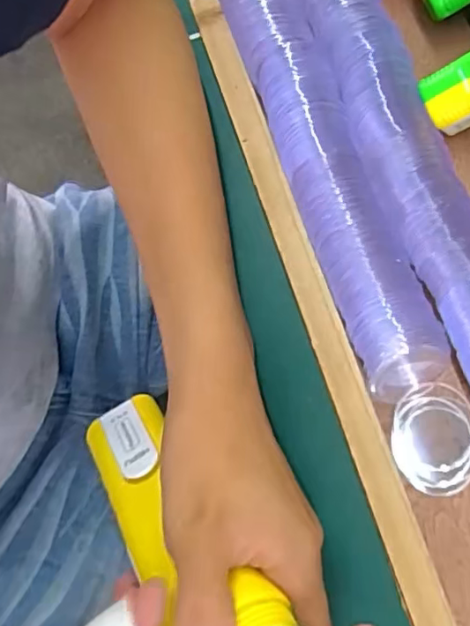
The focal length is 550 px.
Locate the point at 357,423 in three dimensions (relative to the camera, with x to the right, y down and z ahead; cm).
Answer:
(6.5, 5.5, 29.9)

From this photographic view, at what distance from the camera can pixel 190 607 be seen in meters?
0.227

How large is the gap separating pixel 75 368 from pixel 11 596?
0.159 m

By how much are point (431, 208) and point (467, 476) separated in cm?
14.4

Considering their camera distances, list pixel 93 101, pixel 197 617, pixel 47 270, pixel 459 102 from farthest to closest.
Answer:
pixel 47 270 → pixel 93 101 → pixel 459 102 → pixel 197 617

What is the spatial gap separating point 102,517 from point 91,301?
166 mm

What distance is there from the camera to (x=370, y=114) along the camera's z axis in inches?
11.28

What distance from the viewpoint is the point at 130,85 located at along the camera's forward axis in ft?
0.973

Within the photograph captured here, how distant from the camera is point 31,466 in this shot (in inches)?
18.68

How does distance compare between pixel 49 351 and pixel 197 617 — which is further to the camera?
pixel 49 351

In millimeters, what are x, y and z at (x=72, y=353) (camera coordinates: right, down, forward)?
(-125, 26, 480)

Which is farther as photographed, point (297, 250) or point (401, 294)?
point (297, 250)

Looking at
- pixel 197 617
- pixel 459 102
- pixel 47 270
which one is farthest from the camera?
pixel 47 270

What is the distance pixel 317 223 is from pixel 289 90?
0.080m

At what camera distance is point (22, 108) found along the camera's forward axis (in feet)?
3.839

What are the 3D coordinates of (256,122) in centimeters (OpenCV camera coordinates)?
(1.2, -11.4, 31.7)

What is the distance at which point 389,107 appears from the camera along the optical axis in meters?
0.283

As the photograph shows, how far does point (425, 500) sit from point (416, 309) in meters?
0.103

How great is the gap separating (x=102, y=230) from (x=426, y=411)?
0.303 m

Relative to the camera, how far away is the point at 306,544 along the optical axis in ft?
0.862

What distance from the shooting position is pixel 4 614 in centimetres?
47.8

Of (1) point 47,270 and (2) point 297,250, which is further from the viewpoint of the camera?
(1) point 47,270

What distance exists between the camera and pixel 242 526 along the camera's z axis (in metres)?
0.254
